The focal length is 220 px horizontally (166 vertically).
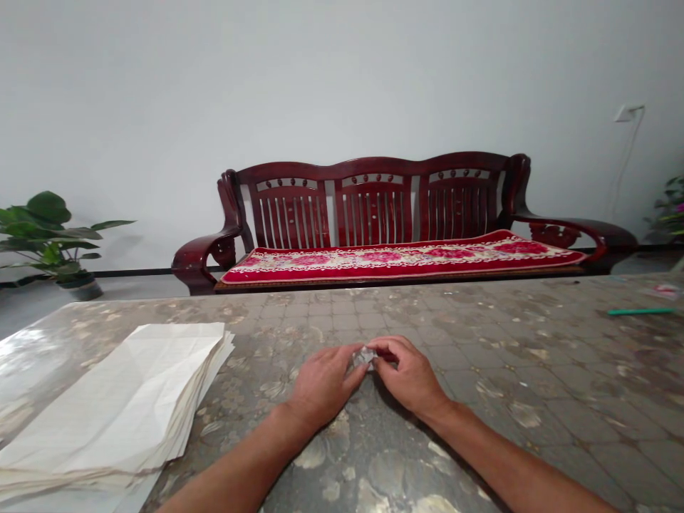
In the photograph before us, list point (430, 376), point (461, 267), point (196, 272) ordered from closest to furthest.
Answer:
point (430, 376) < point (196, 272) < point (461, 267)

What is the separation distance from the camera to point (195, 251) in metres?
0.867

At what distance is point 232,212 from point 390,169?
962 mm

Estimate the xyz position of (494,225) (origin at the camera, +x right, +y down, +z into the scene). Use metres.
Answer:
(0.931, -0.252, 1.421)

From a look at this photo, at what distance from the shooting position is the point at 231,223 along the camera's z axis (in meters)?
1.286

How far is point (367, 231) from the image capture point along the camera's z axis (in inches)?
55.22

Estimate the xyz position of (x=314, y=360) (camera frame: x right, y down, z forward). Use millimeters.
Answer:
(-42, 207, 340)

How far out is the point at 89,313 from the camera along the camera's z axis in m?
0.572

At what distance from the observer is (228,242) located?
1.168 m

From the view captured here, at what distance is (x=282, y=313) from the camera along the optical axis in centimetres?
53.7

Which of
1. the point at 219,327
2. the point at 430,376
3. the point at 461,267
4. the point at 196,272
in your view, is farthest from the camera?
the point at 461,267

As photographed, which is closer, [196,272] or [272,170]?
[196,272]

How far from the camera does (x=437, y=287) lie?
629 mm

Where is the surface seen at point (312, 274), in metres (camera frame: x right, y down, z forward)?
(-0.129, 0.100, 0.964)

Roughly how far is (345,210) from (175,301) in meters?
1.041

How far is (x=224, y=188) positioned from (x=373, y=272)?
1.016 meters

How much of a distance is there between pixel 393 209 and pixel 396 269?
23.91 inches

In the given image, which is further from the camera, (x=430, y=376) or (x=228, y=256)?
(x=228, y=256)

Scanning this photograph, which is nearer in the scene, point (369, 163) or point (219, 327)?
point (219, 327)

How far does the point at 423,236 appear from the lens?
4.669 feet

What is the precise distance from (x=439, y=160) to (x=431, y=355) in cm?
134.7

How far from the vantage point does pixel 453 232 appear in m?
1.439

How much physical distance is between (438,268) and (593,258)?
619mm
